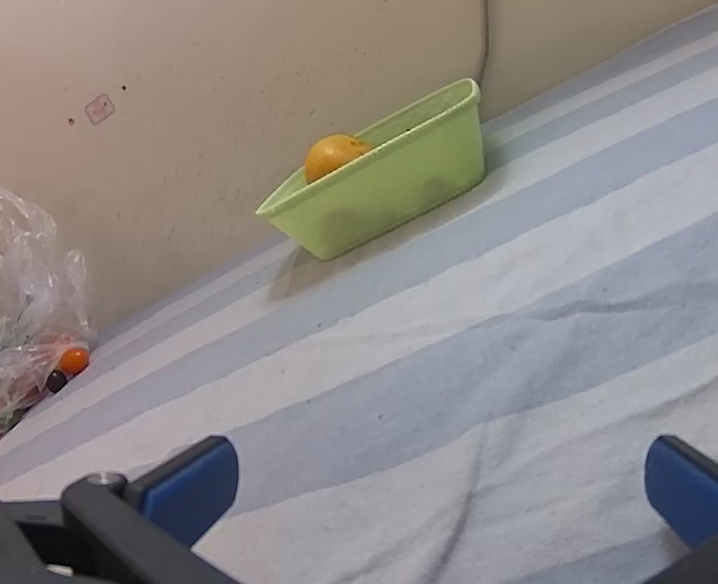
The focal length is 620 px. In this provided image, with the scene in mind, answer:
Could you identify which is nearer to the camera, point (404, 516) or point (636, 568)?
point (636, 568)

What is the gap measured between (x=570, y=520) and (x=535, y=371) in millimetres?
68

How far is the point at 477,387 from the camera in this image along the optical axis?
22.2 centimetres

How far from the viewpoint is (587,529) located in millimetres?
147

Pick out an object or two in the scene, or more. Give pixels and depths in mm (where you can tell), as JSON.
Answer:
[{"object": "plastic bag", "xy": [14, 325], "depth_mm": 630}, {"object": "orange fruit", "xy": [336, 156]}]

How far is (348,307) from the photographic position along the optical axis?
0.345 metres

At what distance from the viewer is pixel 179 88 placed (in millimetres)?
601

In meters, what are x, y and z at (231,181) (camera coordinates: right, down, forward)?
(-0.136, -0.116, 0.644)

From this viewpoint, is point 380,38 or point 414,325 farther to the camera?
point 380,38

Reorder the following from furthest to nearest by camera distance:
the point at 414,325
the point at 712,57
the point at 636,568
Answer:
1. the point at 712,57
2. the point at 414,325
3. the point at 636,568

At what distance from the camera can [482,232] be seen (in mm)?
330

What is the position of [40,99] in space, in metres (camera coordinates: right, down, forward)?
(-0.365, -0.213, 0.613)

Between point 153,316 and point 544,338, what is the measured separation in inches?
19.71

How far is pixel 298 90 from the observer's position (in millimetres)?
594

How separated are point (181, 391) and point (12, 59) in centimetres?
47.8

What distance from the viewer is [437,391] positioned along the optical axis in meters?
0.234

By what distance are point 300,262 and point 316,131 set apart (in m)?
0.194

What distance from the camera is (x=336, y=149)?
499mm
